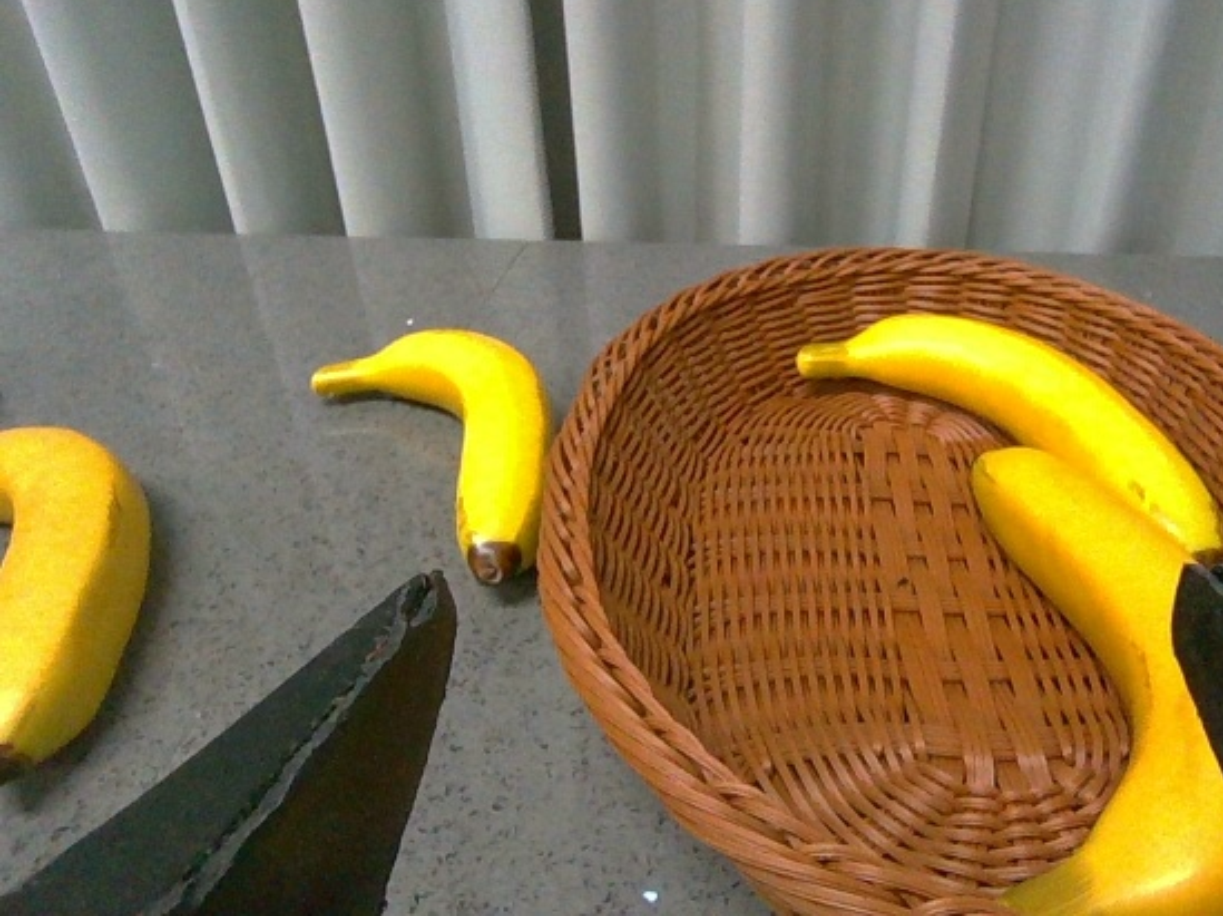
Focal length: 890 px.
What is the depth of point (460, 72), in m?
0.61
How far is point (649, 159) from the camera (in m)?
0.64
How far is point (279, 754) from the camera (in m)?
0.07
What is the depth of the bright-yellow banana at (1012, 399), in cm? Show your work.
Physical span ≈ 15.7 cm
Edge pixels: (863, 331), (1203, 486)
Span in pixels = √((1203 − 863)² + (486 − 331)²) = 374 px
Distance from the camera = focal length × physical span ÷ span in pixels = 890 × 15.7 ÷ 374 = 37.4 cm
